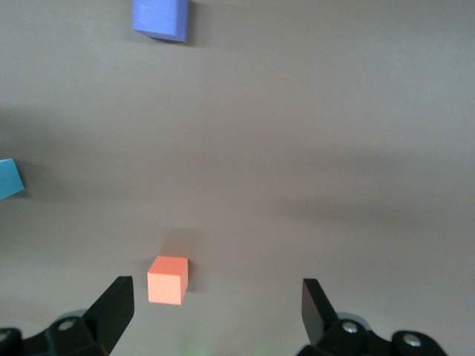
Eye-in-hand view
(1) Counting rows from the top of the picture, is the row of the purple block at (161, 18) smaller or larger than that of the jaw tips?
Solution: Smaller.
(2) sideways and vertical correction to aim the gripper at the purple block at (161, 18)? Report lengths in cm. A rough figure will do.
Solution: 9 cm left, 25 cm up.
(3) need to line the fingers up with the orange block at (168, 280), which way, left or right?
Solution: Left.
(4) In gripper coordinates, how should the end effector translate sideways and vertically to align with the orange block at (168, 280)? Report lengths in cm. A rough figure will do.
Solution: 11 cm left, 16 cm down.
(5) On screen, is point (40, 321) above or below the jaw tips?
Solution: Below.
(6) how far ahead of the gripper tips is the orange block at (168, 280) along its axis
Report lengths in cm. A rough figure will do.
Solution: 33 cm.
